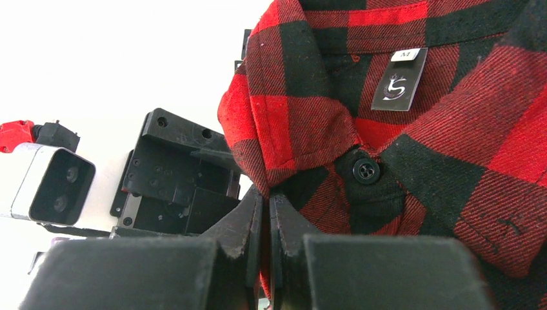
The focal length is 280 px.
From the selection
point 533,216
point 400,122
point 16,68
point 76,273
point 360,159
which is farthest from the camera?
point 16,68

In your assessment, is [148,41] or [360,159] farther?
[148,41]

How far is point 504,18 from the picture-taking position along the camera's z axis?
12.9cm

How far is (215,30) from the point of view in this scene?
0.689m

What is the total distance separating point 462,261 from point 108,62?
794 mm

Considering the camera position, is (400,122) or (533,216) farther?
(400,122)

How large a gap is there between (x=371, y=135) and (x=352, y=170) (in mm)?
38

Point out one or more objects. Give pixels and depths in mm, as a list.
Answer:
- collar button (366, 170): 130 mm

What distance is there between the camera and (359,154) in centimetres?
13.2

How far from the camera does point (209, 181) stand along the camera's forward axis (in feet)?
0.734

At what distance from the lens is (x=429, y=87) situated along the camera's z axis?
14.5cm

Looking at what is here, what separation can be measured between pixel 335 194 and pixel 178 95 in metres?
0.676

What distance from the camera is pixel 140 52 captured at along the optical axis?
0.673 m

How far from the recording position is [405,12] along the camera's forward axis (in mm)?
148

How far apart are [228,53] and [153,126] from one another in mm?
575

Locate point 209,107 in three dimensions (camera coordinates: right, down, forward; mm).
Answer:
(-167, -127, 755)

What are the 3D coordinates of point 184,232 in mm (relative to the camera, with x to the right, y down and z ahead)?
(-61, 55, 196)

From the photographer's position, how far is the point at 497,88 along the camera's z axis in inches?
3.97
